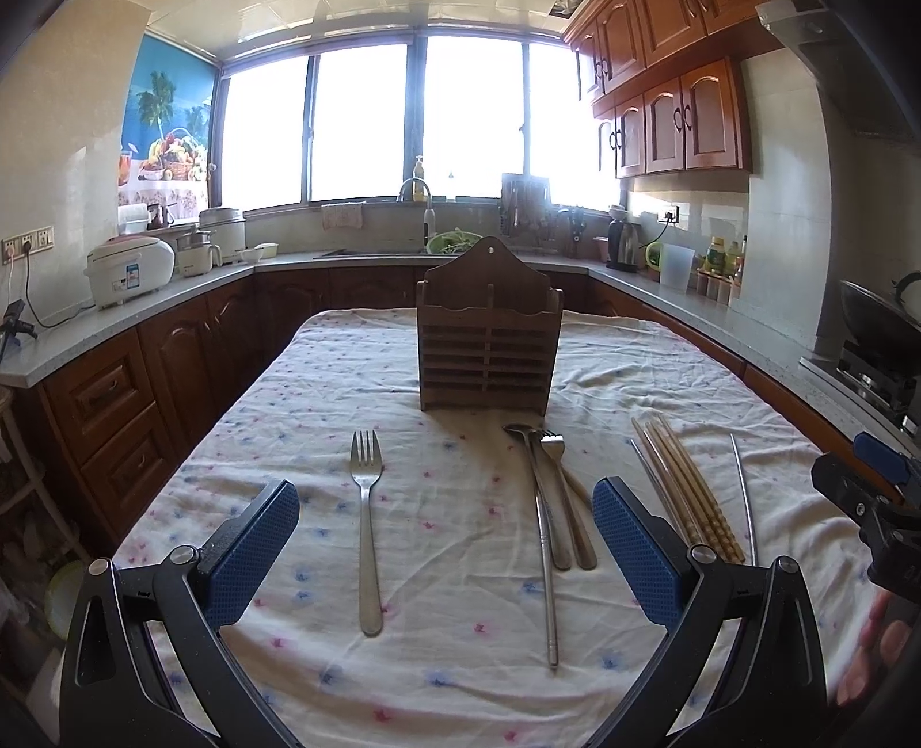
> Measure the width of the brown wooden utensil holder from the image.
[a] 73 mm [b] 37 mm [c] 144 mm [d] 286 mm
[c]
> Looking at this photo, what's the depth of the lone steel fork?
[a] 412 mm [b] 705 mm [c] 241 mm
[c]
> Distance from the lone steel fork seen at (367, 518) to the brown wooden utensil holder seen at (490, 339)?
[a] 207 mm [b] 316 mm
[a]
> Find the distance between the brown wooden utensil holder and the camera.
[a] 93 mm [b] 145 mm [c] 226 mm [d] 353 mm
[d]
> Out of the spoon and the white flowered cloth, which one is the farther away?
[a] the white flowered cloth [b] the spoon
[b]
